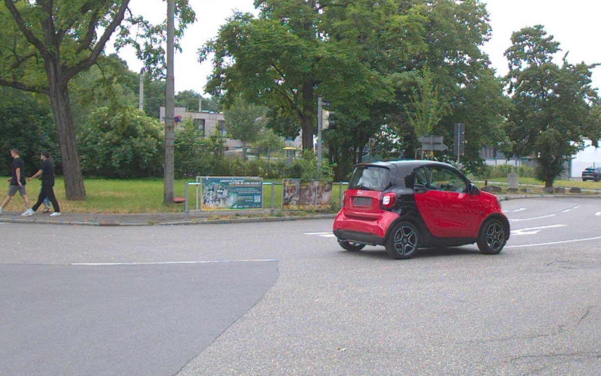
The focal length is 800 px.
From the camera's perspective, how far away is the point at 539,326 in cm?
742

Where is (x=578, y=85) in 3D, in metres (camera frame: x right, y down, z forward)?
(21.75, -7.62, 61.53)

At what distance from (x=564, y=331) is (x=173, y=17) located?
1990cm

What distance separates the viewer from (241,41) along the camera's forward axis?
1140 inches

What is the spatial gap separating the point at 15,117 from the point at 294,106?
20388 millimetres

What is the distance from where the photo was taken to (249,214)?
23436 mm

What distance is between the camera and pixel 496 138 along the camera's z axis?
159 feet

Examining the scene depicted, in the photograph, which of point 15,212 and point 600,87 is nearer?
point 15,212

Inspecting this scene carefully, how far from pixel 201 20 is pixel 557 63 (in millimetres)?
40221

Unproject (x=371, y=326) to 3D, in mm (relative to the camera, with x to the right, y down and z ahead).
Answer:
(647, 1209, 7410)

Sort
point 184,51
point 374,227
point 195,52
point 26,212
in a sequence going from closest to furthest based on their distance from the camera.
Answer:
point 374,227 < point 26,212 < point 184,51 < point 195,52

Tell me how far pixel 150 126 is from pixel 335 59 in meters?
17.5

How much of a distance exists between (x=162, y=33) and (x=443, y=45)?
2207 centimetres

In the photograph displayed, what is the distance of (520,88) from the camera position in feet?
201

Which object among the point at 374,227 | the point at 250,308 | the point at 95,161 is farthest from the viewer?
the point at 95,161

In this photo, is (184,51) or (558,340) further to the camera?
(184,51)

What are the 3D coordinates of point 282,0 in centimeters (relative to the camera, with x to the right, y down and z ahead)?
(-66, -674, 3019)

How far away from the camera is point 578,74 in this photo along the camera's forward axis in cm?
5745

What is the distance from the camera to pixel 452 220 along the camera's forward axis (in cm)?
1299

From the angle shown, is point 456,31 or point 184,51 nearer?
point 184,51

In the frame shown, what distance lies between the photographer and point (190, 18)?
86.2 ft

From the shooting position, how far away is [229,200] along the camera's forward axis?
23.4 meters

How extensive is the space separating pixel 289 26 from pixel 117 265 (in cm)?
1902
